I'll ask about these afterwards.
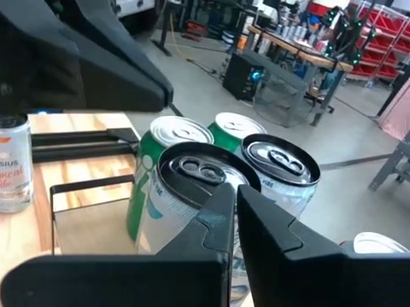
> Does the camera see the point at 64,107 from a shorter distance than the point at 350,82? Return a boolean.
True
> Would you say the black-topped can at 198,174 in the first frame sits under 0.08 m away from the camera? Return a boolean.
False
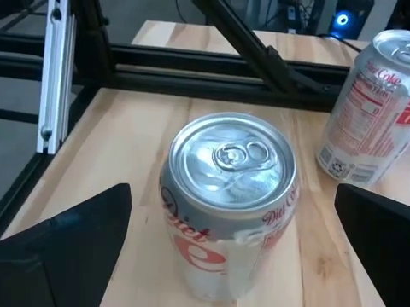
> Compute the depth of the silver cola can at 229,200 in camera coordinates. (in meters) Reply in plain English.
I'd estimate 0.105 m.
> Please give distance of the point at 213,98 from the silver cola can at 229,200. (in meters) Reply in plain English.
Just about 0.242 m.
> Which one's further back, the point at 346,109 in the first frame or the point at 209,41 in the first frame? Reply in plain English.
The point at 209,41 in the first frame, by depth.
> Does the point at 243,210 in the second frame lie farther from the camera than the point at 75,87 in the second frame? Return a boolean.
False
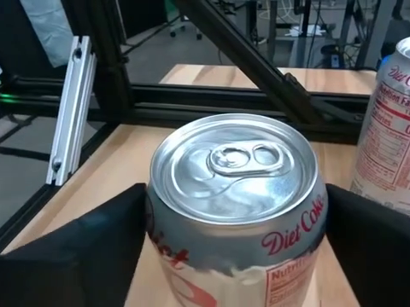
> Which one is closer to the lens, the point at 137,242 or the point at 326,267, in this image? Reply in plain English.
Should be the point at 137,242.
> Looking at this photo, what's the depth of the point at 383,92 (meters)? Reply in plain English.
Maybe 0.154 m.
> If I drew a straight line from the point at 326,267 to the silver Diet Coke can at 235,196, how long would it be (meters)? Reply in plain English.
They're about 0.144 m apart.
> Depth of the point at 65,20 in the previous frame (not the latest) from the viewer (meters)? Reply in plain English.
Roughly 0.268 m from the viewpoint.
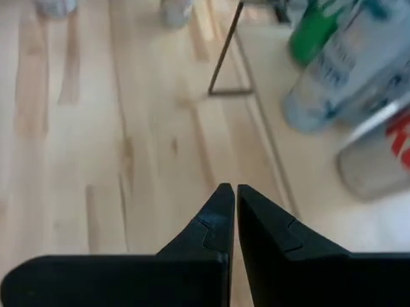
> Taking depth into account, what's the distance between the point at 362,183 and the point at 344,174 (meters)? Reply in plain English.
I'd say 0.019 m.
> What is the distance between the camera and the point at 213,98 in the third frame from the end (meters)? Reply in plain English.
0.332 m, roughly.
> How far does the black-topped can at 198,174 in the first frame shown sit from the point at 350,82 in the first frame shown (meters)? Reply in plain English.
Roughly 6.525 m in a straight line.
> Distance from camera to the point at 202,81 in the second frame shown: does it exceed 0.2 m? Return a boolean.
True
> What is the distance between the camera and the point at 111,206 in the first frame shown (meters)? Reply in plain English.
0.306 m or so.
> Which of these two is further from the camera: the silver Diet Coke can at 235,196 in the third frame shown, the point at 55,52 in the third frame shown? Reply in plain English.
The more distant is the point at 55,52 in the third frame shown.
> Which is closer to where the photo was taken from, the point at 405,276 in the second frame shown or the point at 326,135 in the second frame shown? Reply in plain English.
The point at 405,276 in the second frame shown is nearer the lens.
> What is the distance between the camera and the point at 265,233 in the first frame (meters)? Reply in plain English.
0.069 m.
